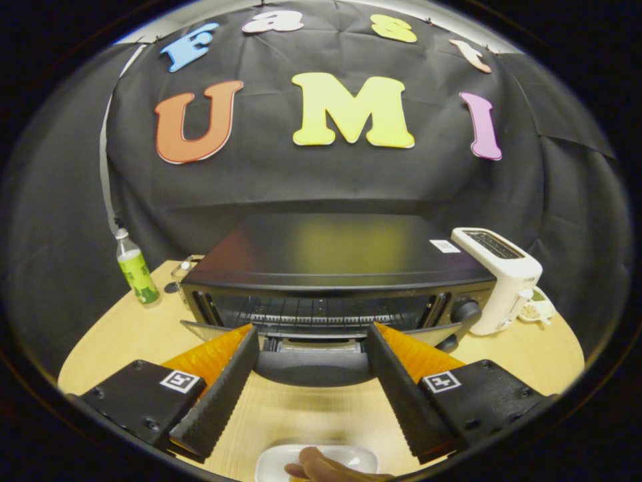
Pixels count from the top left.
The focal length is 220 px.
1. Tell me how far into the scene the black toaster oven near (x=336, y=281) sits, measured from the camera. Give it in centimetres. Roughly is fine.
18
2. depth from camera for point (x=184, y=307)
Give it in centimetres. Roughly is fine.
39
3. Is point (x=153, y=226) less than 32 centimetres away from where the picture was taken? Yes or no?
no
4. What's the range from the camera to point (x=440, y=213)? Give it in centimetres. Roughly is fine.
58
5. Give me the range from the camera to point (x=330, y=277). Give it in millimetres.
188
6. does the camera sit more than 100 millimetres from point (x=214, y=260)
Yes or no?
yes
